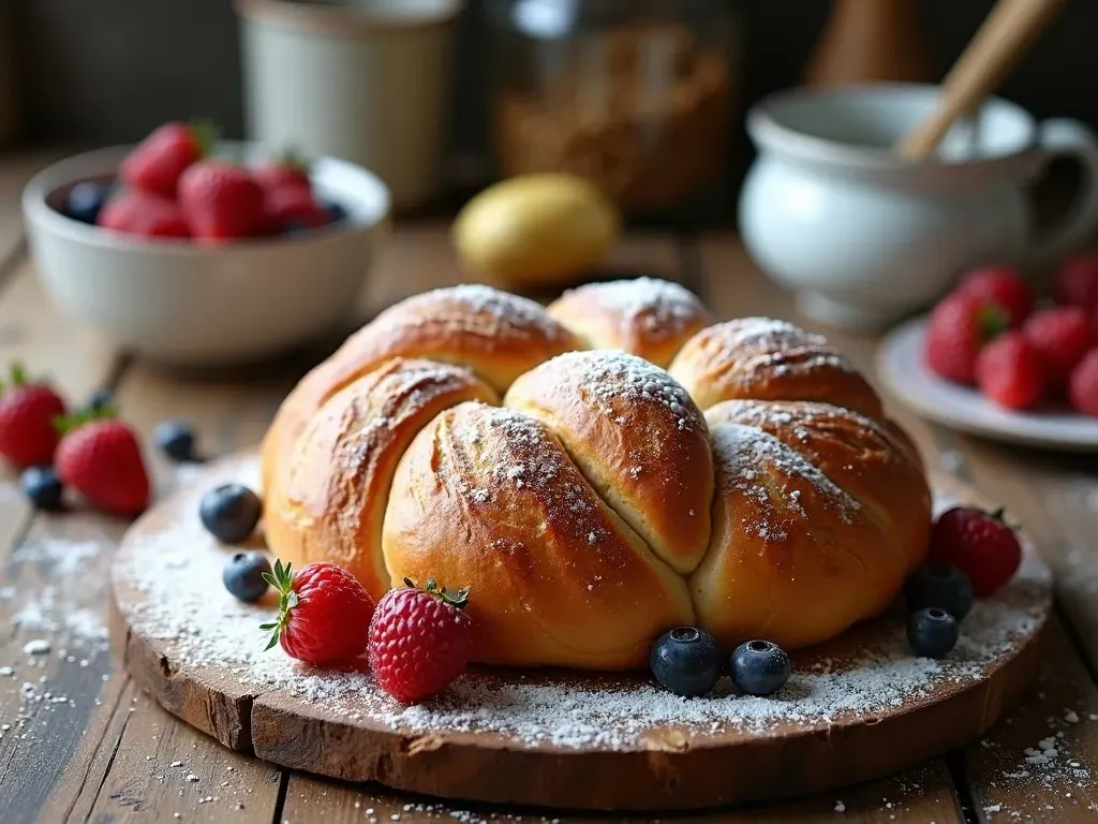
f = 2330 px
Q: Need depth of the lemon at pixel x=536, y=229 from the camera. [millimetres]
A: The lemon at pixel x=536, y=229 is at a depth of 960 millimetres.
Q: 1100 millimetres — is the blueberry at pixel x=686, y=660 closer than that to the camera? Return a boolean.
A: True
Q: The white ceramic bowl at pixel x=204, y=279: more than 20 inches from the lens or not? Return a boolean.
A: True
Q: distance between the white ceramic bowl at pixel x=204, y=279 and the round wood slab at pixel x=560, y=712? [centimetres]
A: The real-world distance between the white ceramic bowl at pixel x=204, y=279 and the round wood slab at pixel x=560, y=712 is approximately 30.9 centimetres.
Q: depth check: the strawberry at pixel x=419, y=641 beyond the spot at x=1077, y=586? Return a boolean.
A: False
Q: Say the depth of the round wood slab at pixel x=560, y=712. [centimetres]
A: In this image, the depth of the round wood slab at pixel x=560, y=712 is roughly 58.1 centimetres.
